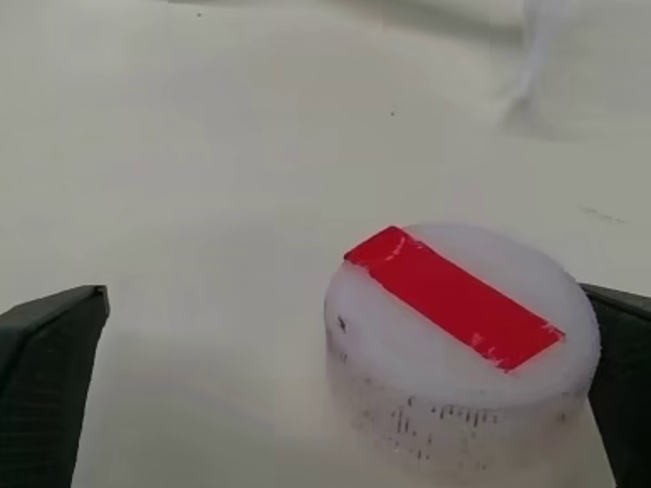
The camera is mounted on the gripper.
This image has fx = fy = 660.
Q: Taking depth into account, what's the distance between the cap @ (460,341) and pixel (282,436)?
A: The distance from the cap @ (460,341) to pixel (282,436) is 1.2 inches.
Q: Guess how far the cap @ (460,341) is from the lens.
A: From the lens, the cap @ (460,341) is about 3.5 inches away.
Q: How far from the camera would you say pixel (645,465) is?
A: Pixel (645,465) is at a depth of 3.2 inches.
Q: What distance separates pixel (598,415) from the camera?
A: Pixel (598,415) sits 3.6 inches from the camera.
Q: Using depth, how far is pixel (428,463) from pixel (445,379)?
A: The straight-line distance between pixel (428,463) and pixel (445,379) is 0.7 inches.
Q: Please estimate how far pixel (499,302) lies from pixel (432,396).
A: Pixel (499,302) and pixel (432,396) sit about 0.6 inches from each other.
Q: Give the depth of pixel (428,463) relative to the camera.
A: By my estimate, pixel (428,463) is 3.9 inches from the camera.
